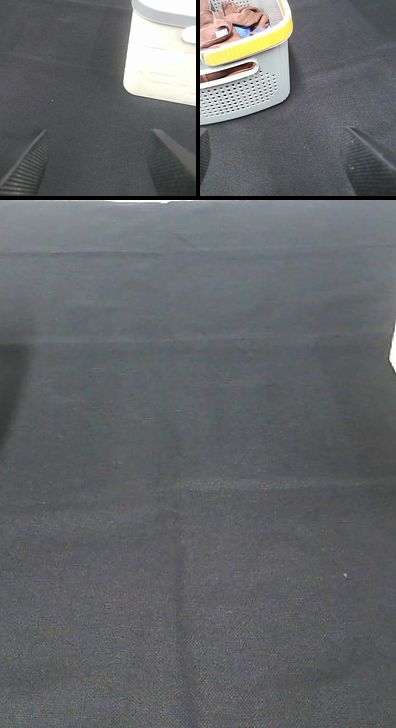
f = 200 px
The camera sees the reddish-brown plush towel at column 212, row 26 at a depth of 49.3 centimeters.
The fingertips would come level with the grey perforated basket at column 235, row 95 after a forward move of 23.7 centimeters.
The left-right offset of the reddish-brown plush towel at column 212, row 26 with respect to the end effector is 14.7 centimeters left.
The lateral correction needed for the grey perforated basket at column 235, row 95 is to the left.
